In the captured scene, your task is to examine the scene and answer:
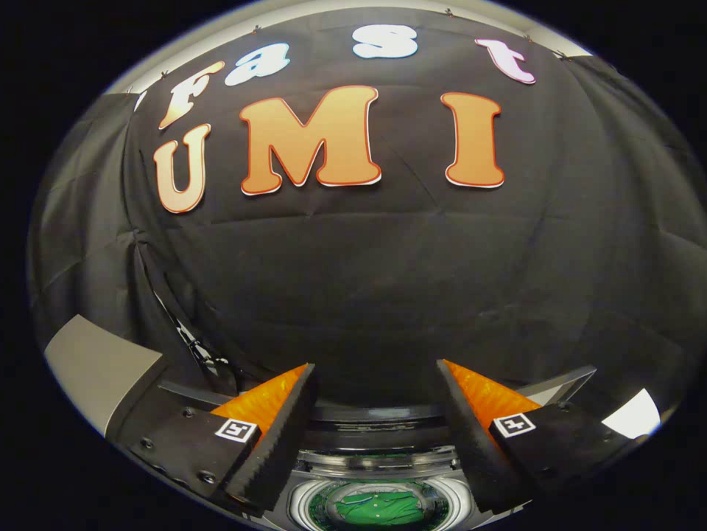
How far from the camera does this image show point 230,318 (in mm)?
878

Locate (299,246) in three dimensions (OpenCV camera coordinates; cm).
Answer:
(-15.4, -6.2, 67.2)

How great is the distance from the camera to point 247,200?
64.0 centimetres

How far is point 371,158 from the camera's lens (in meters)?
0.554

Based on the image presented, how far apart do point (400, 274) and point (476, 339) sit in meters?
0.385

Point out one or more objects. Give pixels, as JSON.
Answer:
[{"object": "washing machine", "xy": [376, 461]}]

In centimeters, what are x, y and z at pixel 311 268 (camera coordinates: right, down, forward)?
(-12.1, 0.8, 69.2)

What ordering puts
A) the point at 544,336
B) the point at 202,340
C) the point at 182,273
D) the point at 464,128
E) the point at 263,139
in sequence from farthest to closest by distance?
the point at 202,340
the point at 182,273
the point at 544,336
the point at 263,139
the point at 464,128

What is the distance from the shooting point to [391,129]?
517 mm

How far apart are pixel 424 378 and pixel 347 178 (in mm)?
831

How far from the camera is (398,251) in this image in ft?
2.078

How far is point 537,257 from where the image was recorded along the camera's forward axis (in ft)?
1.887

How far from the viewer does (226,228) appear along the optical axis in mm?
690

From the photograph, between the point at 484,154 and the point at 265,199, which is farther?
the point at 265,199

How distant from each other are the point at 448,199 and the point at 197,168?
0.783m

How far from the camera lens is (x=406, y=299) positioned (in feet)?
2.237

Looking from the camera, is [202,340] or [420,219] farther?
[202,340]

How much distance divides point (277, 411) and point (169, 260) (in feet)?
3.491
